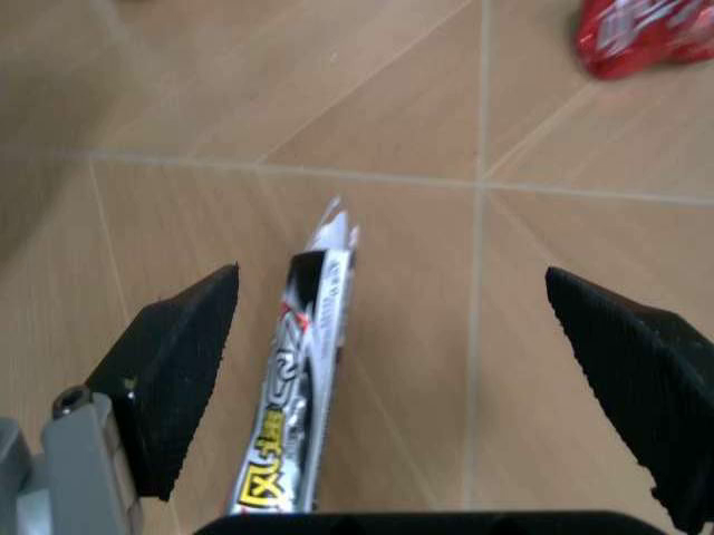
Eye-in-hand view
<question>From the camera's point of view, is the red crushed wrapper at 647,33 or the black-white tube at 297,414 farther away?</question>
<answer>the red crushed wrapper</answer>
<question>Give me the depth of pixel 315,448.</question>
<answer>19.4 centimeters</answer>
<question>Could you work out the distance between pixel 356,473 and the red crushed wrapper at 647,33?</question>
<answer>34.6 centimeters</answer>
<question>Could you check which is nearer to the camera, pixel 166,96 or pixel 273,327?</question>
<answer>pixel 273,327</answer>
<question>Pixel 264,300 and pixel 356,473: which is further from the camera?</question>
<answer>pixel 264,300</answer>
<question>I need to know if pixel 346,343 is closer than 17 centimeters to the camera. Reply YES or NO.</question>
<answer>NO</answer>
<question>the depth at pixel 55,300?</question>
<answer>31.7 centimeters</answer>
<question>Say how far pixel 315,448 is from the black-white tube at 297,414.</question>
<answer>1.7 centimeters</answer>
